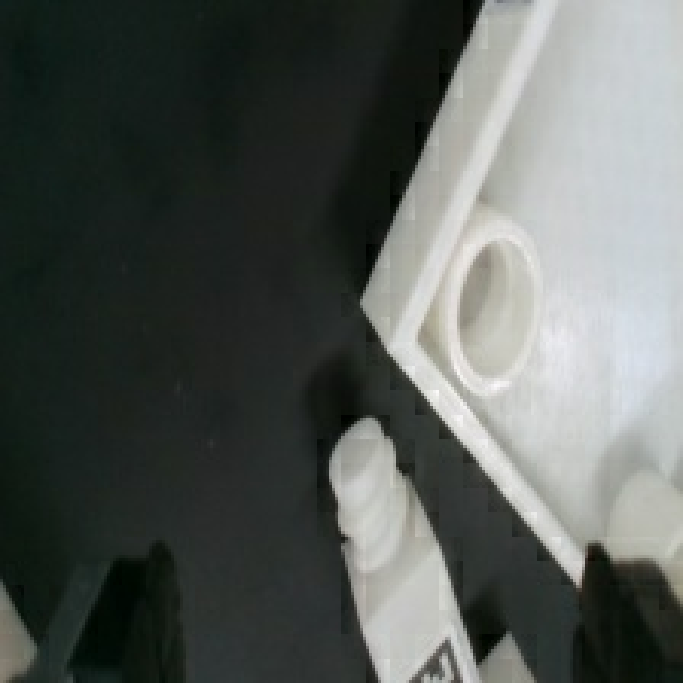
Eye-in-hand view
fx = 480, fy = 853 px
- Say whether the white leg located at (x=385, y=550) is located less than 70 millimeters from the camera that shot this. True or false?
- false
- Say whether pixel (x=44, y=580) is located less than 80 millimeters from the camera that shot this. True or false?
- false
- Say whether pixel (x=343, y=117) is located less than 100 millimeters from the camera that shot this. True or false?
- false
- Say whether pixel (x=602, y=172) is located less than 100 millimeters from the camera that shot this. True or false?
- false
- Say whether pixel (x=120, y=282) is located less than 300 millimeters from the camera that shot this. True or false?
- true
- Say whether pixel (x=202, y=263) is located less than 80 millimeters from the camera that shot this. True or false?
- false
